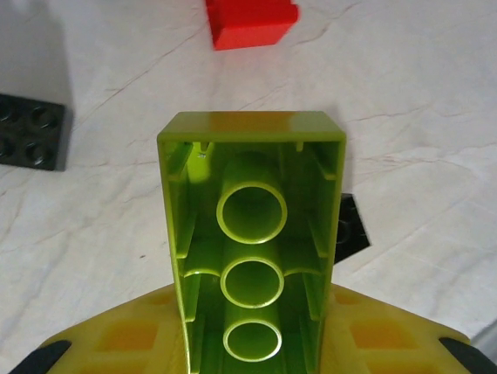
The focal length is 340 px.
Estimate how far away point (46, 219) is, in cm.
17.1
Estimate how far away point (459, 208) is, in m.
0.24
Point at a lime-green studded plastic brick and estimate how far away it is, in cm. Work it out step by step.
Pixel: (251, 179)
Endpoints: (170, 247), (334, 247)
Size in the image = 334 − 170 = 164 px
Physical size ≈ 3.2 cm
Distance = focal length × physical size / size in the image = 340 × 3.2 / 164 = 6.6 cm
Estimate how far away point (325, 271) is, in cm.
6.9
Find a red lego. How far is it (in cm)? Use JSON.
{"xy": [251, 10], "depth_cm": 16.6}
